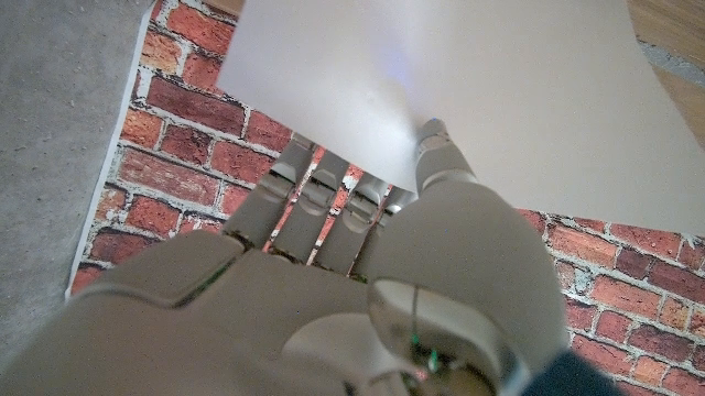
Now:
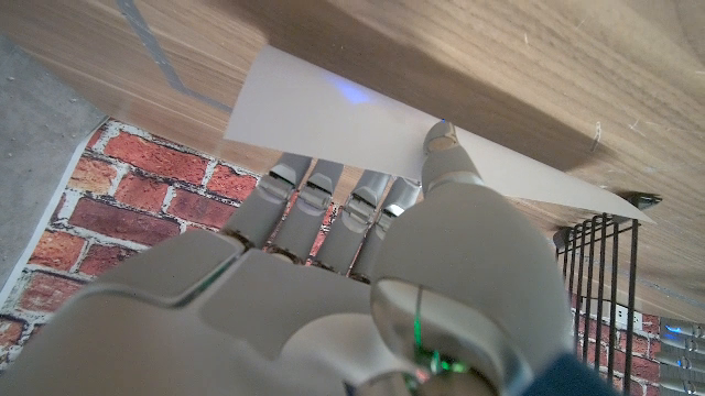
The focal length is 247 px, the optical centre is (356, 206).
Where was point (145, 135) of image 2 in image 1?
[204, 9]
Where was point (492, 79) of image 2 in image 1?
out of view
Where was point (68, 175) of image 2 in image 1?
[139, 50]
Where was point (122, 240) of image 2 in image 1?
[194, 122]
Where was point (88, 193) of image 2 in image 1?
[159, 71]
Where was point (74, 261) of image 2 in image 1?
[156, 140]
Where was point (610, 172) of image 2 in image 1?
out of view
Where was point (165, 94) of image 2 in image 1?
out of view
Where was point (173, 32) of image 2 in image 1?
out of view
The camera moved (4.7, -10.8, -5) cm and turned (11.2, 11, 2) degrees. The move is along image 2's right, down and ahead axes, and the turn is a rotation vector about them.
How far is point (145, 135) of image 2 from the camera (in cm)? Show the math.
Same point in image 1: (204, 9)
Lens distortion: small, but non-square pixels can throw off triangulation
Depth by eye: about 51.3 cm
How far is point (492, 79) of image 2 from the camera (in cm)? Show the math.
Same point in image 1: out of view, so can't triangulate
Depth by eye: about 16.6 cm
